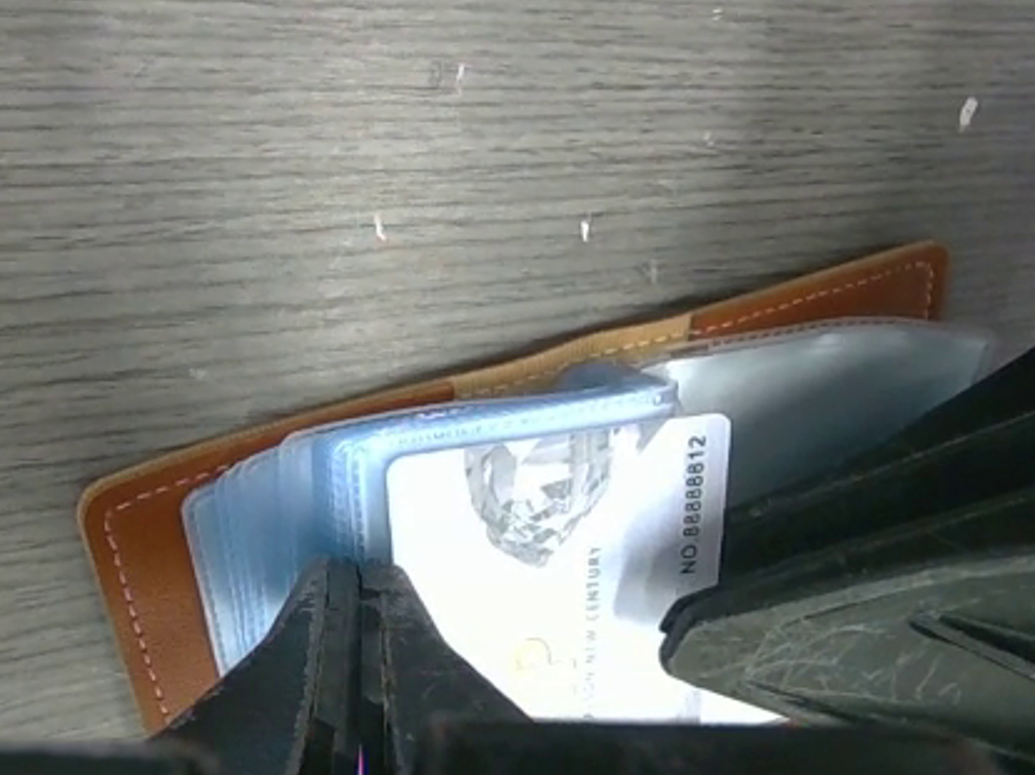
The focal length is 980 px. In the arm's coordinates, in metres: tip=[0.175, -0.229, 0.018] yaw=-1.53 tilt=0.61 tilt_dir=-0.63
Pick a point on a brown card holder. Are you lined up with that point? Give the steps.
Brown card holder: at (133, 527)
Going straight down, the gripper lands at: (335, 560)
Error right in the image ≈ -0.031 m
Error up in the image ≈ 0.013 m
Image right, in the arm's axes = (cos(yaw), sin(yaw)) = (cos(-1.53), sin(-1.53)) = (0.041, -0.999)
Image up, in the arm's axes = (-sin(yaw), cos(yaw)) = (0.999, 0.041)
Move = error right * image right + error up * image up = -0.031 * (0.041, -0.999) + 0.013 * (0.999, 0.041) = (0.012, 0.032) m
Goal = tip + move = (0.175, -0.229) + (0.012, 0.032) = (0.187, -0.197) m
Length of the move = sqrt(0.012^2 + 0.032^2) = 0.034 m
Lined up (within 0.02 m)? 0.034 >= 0.02, so no
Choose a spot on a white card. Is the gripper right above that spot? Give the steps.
White card: at (554, 596)
Going straight down, the gripper lands at: (335, 560)
Error right in the image ≈ 0.031 m
Error up in the image ≈ -0.006 m
Image right, in the arm's axes = (cos(yaw), sin(yaw)) = (cos(-1.53), sin(-1.53)) = (0.041, -0.999)
Image up, in the arm's axes = (-sin(yaw), cos(yaw)) = (0.999, 0.041)
Move = error right * image right + error up * image up = 0.031 * (0.041, -0.999) + (-0.006) * (0.999, 0.041) = (-0.005, -0.031) m
Goal = tip + move = (0.175, -0.229) + (-0.005, -0.031) = (0.170, -0.260) m
Length of the move = sqrt((-0.005)^2 + (-0.031)^2) = 0.031 m
Lined up (within 0.02 m)? 0.031 >= 0.02, so no
